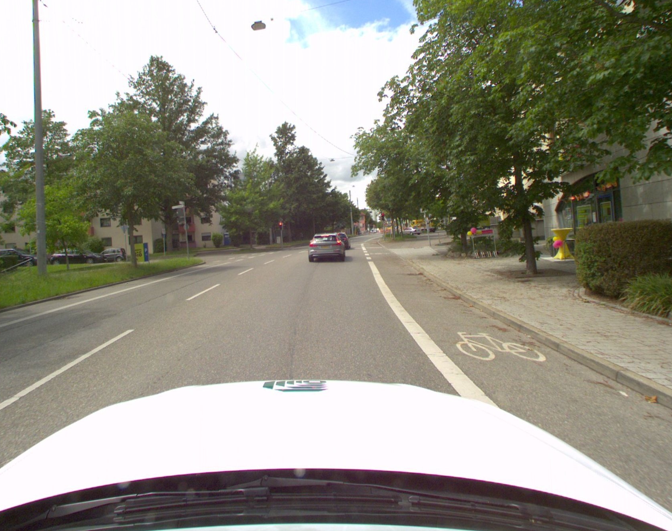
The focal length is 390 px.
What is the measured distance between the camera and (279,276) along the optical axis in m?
13.7

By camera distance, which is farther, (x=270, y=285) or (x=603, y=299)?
(x=270, y=285)

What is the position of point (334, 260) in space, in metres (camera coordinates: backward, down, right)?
(-20.82, -0.32, -0.19)

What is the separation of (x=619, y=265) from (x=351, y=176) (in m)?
14.5

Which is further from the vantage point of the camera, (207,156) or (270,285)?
(207,156)

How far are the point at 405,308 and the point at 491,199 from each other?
230 inches

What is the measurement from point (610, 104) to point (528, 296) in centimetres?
448

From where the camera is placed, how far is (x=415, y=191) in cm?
2331

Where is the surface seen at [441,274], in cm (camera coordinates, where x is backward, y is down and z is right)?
(-1321, 25, 336)

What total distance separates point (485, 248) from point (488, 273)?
292 inches

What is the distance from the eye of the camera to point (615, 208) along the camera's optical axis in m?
12.4

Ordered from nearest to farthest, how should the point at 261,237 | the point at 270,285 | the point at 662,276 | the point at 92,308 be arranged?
1. the point at 662,276
2. the point at 92,308
3. the point at 270,285
4. the point at 261,237

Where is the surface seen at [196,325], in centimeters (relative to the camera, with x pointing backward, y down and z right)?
(-648, 101, -240)

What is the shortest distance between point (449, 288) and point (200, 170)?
37450 mm

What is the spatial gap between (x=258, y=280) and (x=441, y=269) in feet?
22.4

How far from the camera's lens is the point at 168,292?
1093 cm

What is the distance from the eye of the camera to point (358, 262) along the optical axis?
1920 centimetres

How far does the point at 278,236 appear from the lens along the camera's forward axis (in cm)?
5767

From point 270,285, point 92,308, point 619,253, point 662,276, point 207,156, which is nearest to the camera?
point 662,276

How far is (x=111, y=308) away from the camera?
27.9ft

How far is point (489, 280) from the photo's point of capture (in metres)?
11.4

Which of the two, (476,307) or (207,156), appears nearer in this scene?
(476,307)

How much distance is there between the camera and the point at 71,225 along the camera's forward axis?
21.0 m
